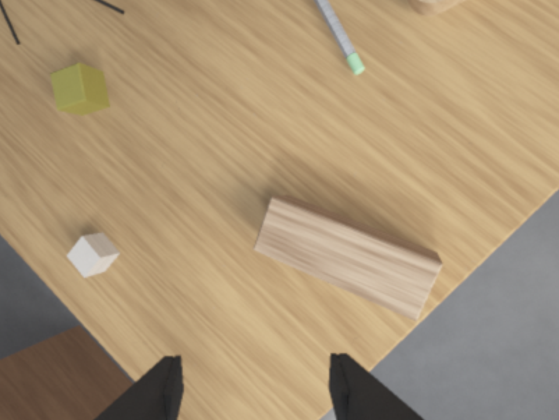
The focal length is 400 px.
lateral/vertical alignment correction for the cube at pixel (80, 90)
Left by 14.3 centimeters, then up by 7.1 centimeters
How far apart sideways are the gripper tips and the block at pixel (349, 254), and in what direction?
Right by 6.1 centimeters
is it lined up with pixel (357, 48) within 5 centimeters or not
Nope
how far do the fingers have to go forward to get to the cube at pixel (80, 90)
26.1 centimeters
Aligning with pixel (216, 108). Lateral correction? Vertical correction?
Left by 3.0 centimeters, then up by 5.7 centimeters
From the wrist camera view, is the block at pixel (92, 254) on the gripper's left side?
Yep
